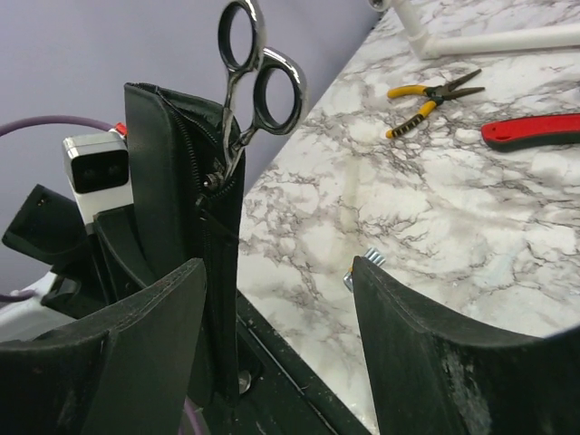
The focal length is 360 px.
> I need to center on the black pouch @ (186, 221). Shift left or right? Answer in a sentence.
With respect to the fingers, the black pouch @ (186, 221) is located on the left.
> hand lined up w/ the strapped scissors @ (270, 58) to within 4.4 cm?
no
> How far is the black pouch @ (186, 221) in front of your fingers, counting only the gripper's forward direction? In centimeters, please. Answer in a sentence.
Only counting the approach direction, the black pouch @ (186, 221) is forward of the fingertip plane by 3.3 cm.
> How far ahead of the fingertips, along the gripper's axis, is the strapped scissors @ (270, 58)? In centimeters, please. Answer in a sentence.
In the gripper's forward direction, the gap from the tips to the strapped scissors @ (270, 58) measures 4.7 cm.
